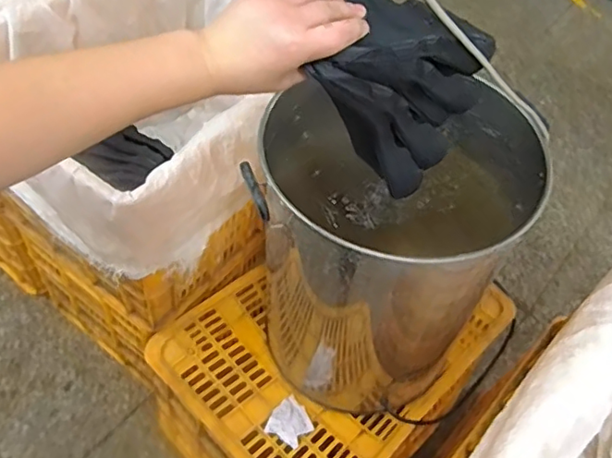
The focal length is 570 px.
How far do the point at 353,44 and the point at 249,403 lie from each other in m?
0.774

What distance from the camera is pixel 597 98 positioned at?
92.29 inches

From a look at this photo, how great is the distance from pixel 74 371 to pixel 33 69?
4.111ft

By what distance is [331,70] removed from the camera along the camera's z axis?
1.482 feet

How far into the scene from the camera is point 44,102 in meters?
0.361

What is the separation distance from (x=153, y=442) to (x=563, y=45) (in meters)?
2.340

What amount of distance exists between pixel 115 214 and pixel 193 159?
135 mm

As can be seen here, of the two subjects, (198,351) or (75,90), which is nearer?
(75,90)

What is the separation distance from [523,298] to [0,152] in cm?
164.0

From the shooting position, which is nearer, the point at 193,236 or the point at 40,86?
the point at 40,86

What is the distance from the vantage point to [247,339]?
1.146m

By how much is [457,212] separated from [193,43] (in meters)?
0.459

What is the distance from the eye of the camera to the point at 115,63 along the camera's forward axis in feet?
1.281

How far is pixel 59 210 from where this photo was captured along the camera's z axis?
0.836 metres

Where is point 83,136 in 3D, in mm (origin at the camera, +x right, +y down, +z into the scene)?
(-155, -65, 396)

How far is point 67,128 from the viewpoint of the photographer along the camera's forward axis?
1.251 ft

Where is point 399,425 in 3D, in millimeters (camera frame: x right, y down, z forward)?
(173, 362, 1045)

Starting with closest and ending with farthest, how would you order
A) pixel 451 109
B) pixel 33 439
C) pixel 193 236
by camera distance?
pixel 451 109 → pixel 193 236 → pixel 33 439

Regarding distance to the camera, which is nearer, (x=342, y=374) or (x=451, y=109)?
(x=451, y=109)

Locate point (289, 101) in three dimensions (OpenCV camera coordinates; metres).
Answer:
(-0.024, -0.194, 0.857)

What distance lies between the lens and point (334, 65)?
1.466ft

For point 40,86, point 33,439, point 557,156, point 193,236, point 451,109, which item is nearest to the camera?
point 40,86

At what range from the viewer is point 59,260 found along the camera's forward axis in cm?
119.8
